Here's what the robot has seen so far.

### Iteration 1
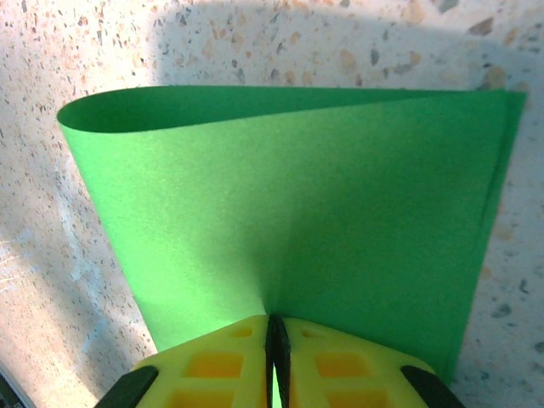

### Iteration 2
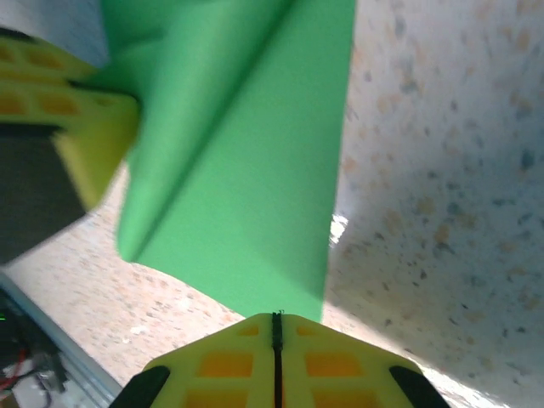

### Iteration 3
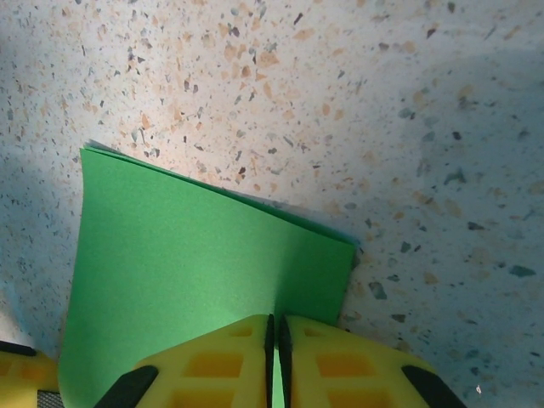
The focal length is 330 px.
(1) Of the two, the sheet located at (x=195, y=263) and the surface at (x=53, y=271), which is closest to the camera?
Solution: The sheet located at (x=195, y=263).
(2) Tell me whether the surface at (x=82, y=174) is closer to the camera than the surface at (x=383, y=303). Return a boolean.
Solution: False
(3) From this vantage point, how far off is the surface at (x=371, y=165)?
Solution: 7.2 cm.
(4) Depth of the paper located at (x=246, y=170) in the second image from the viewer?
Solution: 10.4 cm.
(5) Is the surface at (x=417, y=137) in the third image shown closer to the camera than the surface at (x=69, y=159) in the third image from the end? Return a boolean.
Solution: True
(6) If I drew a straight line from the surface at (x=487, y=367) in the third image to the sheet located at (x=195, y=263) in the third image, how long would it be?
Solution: 7.9 cm.
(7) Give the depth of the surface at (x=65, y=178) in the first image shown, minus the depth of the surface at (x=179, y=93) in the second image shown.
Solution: 5.6 cm.
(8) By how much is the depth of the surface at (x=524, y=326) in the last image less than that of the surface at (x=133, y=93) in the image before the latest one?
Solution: 5.3 cm.
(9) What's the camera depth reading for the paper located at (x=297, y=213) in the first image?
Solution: 7.4 cm.
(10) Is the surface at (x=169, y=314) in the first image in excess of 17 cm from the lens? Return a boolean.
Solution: False
